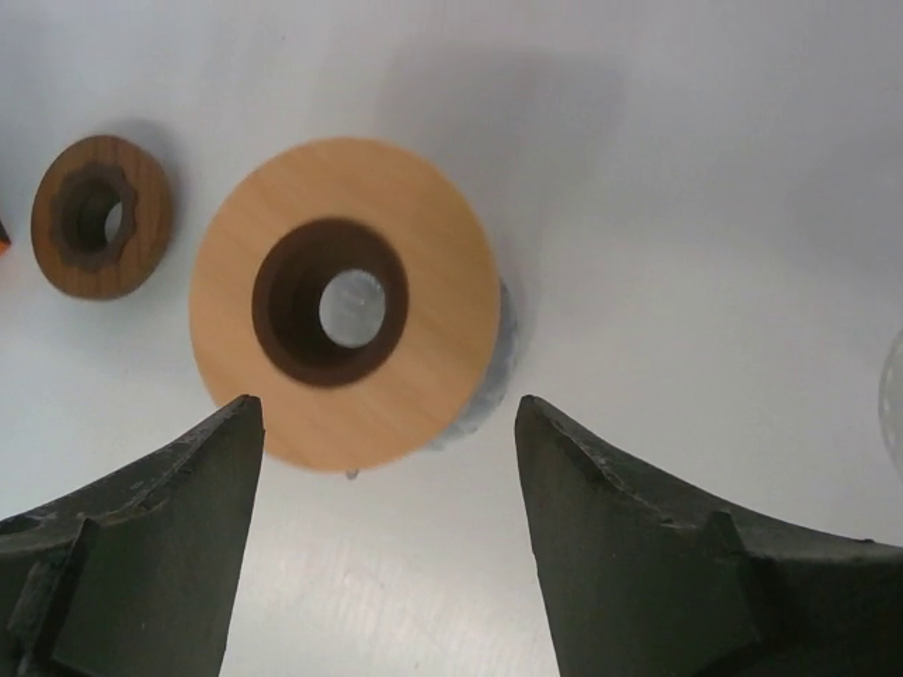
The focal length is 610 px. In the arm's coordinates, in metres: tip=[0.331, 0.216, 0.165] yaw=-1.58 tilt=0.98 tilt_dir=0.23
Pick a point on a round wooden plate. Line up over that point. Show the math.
Round wooden plate: pixel (347, 205)
Going straight down, the gripper lands at: (447, 396)
Offset right in the picture: about -0.037 m
Offset up in the picture: about 0.067 m
Picture right, in the arm's axes = (cos(yaw), sin(yaw)) = (cos(-1.58), sin(-1.58)) = (-0.009, -1.000)
Picture up, in the arm's axes = (-sin(yaw), cos(yaw)) = (1.000, -0.009)
Move = offset right * picture right + offset up * picture up = -0.037 * (-0.009, -1.000) + 0.067 * (1.000, -0.009) = (0.067, 0.036) m
Target = tip + move = (0.331, 0.216) + (0.067, 0.036) = (0.398, 0.252) m
Distance to move = sqrt(0.067^2 + 0.036^2) = 0.076 m
Lined up to begin with (within 0.02 m)? 0.076 >= 0.02, so no
